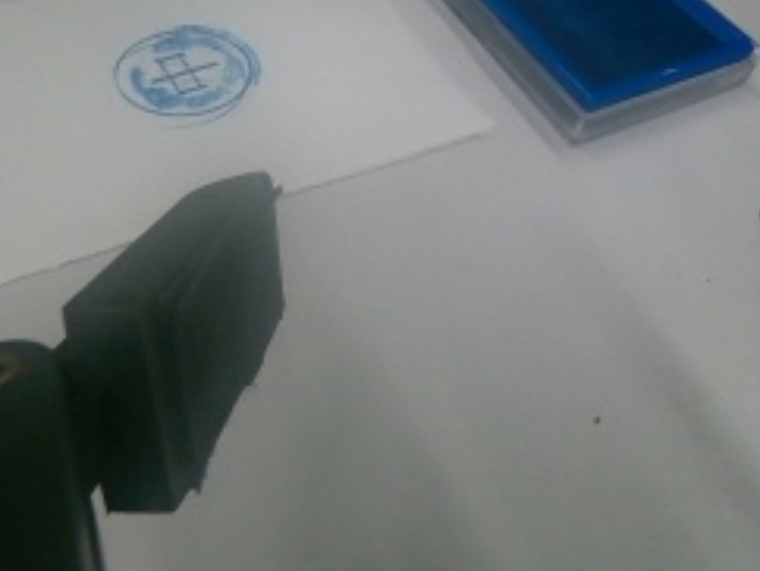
### Find the true width of the stamp at (186, 73).
around 4.1 cm

### Any idea how far the stamp at (186, 73) is from the white card at (89, 101)?
around 2.8 cm

